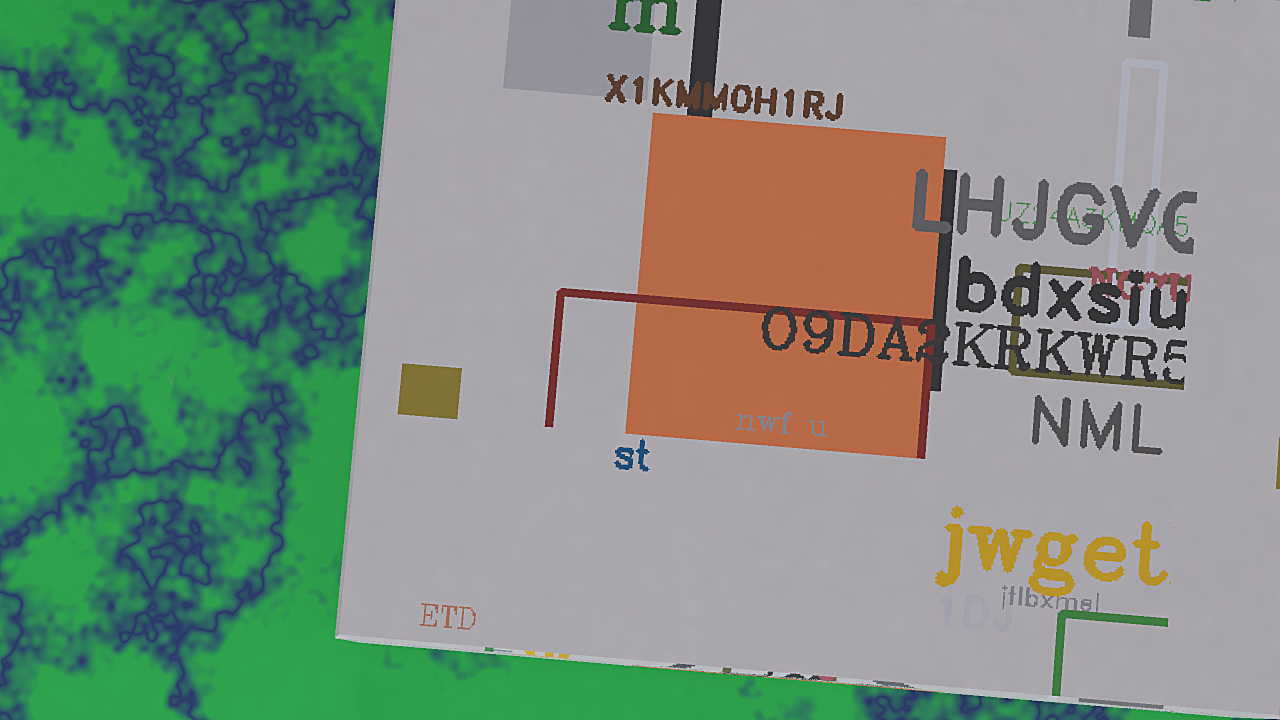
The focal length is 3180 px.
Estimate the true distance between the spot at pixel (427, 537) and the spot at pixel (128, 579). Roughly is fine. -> 9 centimetres
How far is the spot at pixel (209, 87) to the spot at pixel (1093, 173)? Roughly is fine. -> 20 centimetres
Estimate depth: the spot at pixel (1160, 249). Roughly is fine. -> 65 centimetres
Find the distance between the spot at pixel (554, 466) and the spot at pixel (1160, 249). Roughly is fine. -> 13 centimetres
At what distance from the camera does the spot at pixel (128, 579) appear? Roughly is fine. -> 71 centimetres
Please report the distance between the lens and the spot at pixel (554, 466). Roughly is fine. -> 65 centimetres
